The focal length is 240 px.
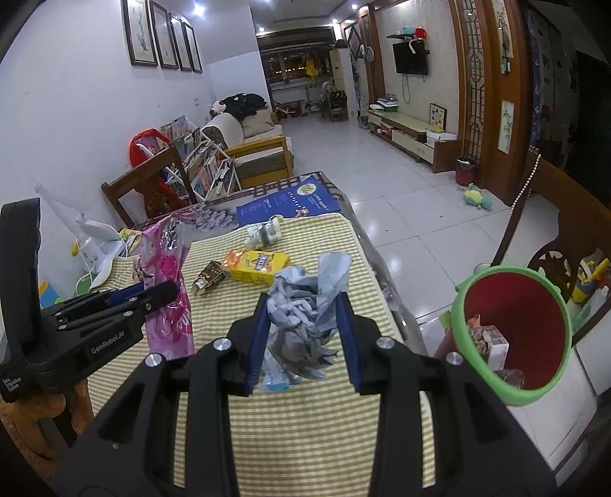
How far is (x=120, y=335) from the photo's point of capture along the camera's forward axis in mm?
93

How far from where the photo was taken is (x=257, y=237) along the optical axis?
0.486 metres

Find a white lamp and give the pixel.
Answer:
[95,236]

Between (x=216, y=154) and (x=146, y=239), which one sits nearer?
(x=146, y=239)

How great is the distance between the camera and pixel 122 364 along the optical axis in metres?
0.312

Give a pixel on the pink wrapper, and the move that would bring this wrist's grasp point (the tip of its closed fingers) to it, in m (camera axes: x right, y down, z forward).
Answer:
(170, 330), offset (-0.112, 0.039, 0.033)

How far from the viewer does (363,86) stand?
12.394ft

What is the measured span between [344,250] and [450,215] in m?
1.620

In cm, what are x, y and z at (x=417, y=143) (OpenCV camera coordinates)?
(132.1, -111.7, 232.8)

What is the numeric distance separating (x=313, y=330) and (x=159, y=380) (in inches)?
3.37

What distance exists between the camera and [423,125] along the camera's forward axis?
238.3 centimetres

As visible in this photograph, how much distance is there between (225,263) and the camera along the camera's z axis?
0.445m

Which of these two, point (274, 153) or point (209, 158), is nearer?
point (209, 158)

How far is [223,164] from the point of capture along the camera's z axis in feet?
5.688

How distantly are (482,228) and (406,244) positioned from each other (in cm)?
70.8

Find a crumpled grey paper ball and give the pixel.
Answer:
[306,306]

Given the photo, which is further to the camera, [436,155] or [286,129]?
[286,129]

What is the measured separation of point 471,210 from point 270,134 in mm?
2530

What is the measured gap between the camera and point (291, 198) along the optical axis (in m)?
0.649

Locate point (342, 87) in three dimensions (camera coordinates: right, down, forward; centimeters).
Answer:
(80.4, -317.0, 411.1)
